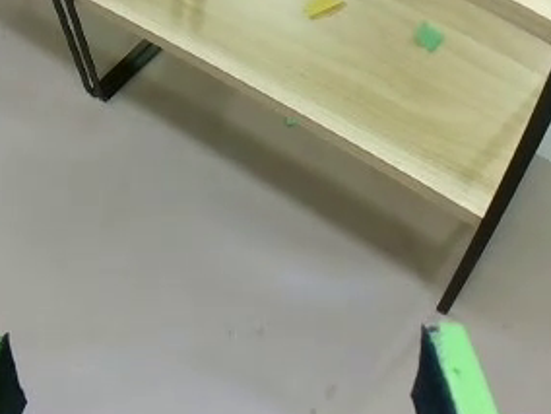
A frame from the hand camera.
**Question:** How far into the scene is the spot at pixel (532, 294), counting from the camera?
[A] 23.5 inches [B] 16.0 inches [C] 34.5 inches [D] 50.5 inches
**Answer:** A

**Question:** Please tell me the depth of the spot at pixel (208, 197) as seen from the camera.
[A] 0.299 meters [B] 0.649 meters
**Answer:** B

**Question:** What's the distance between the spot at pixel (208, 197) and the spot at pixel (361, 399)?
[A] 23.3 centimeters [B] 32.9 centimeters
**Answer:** A

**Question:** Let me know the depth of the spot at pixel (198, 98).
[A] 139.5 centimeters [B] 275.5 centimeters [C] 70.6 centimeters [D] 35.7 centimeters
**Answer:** C

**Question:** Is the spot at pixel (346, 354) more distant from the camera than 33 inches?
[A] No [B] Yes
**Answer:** A

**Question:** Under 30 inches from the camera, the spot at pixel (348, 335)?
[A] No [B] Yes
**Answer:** B

